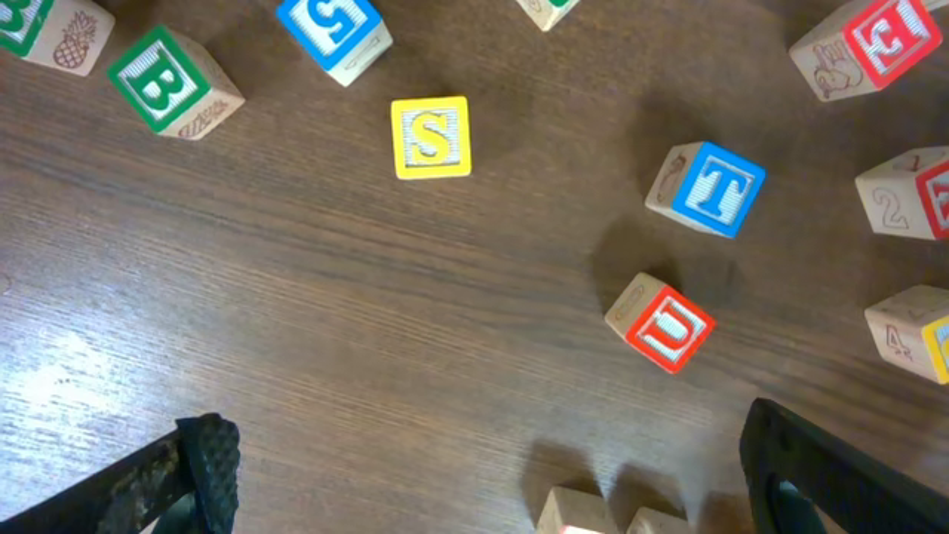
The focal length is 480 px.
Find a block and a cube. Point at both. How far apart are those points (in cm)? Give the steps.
Block: pixel (169, 79), depth ~ 18.5 cm
Cube: pixel (706, 186), depth ~ 19.5 cm
Gap across the image ~ 21.7 cm
Depth gap = 19.5 - 18.5 = 1.0 cm
Straight-line distance = sqrt(gap across the image**2 + depth gap**2) = sqrt(21.7**2 + 1.0**2) = 21.7 cm
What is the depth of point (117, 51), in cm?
21.2
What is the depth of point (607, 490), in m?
0.253
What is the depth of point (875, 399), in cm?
24.6
